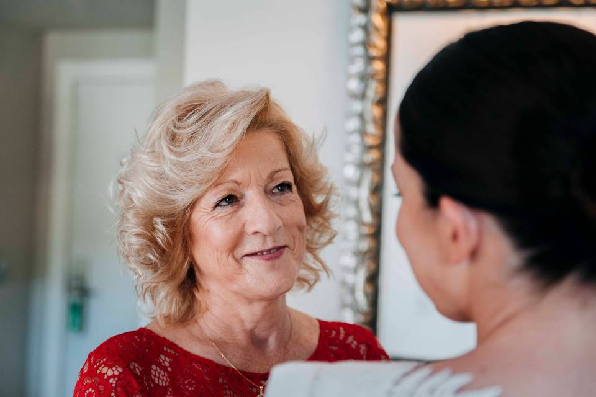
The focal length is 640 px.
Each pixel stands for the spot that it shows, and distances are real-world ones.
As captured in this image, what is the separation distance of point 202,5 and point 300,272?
1061 millimetres

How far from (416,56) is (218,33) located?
2.32 ft

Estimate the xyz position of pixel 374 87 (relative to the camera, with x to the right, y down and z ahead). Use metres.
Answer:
(0.25, -0.36, 2.09)

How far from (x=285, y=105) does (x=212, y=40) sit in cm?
36

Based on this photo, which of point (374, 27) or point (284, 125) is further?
point (374, 27)

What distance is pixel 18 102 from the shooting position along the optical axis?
4133 mm

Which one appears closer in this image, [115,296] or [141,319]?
[141,319]

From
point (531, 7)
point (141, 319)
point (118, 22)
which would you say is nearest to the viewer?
point (531, 7)

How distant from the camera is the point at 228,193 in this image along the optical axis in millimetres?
1474

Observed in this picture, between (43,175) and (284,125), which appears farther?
(43,175)

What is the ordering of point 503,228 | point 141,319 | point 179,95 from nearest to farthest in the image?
point 503,228
point 179,95
point 141,319

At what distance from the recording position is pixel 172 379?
4.63 feet

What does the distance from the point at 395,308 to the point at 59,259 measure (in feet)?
9.38

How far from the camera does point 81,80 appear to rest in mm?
4180

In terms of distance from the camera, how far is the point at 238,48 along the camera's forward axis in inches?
89.7

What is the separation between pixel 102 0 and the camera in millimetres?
3652

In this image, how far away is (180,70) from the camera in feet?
9.27

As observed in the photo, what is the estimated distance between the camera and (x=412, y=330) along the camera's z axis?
2098 millimetres

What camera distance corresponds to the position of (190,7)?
90.9 inches

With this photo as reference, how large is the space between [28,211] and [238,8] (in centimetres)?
264

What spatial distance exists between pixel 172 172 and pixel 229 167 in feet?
0.42

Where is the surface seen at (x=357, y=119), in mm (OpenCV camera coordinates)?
(193, -258, 2104)

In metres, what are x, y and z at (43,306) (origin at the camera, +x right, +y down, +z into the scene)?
(-1.70, 0.72, 4.31)
